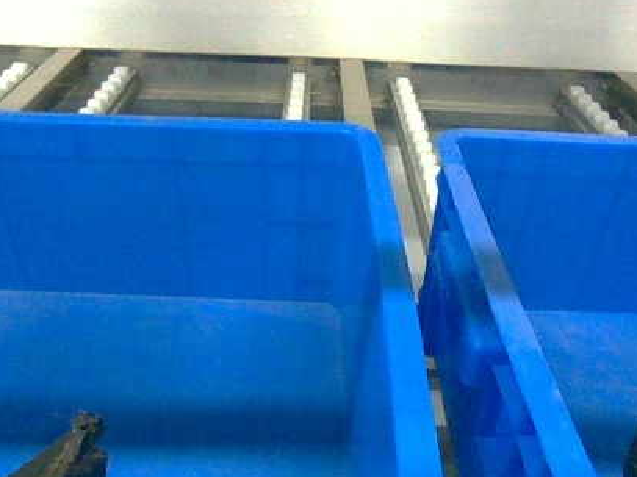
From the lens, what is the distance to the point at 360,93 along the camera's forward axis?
98.1 cm

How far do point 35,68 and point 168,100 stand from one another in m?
0.212

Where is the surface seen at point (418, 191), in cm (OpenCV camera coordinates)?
(12.3, -5.6, 78.4)

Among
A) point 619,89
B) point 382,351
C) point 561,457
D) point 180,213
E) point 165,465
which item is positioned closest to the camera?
point 561,457

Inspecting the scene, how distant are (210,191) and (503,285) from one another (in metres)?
0.241

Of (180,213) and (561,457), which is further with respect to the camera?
(180,213)

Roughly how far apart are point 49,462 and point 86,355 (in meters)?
0.430

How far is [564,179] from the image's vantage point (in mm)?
476

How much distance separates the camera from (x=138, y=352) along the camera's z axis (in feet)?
1.598

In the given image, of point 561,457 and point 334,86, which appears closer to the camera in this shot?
point 561,457

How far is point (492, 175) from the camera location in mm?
473

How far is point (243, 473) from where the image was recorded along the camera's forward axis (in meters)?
0.401

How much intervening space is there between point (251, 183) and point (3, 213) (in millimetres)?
194

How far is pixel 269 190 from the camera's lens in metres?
0.471

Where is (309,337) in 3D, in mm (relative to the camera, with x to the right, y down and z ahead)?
(-8, 81, 504)

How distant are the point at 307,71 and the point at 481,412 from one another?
846mm

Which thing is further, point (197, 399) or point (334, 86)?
point (334, 86)

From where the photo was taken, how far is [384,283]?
0.313m

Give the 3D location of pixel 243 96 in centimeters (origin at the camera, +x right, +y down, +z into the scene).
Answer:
(-12.6, -23.7, 108.3)

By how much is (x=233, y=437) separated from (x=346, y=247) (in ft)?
0.527

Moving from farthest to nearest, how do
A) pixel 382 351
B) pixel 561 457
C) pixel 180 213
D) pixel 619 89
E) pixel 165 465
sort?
pixel 619 89, pixel 180 213, pixel 165 465, pixel 382 351, pixel 561 457

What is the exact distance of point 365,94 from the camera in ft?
3.196

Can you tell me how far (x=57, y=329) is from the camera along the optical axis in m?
0.502
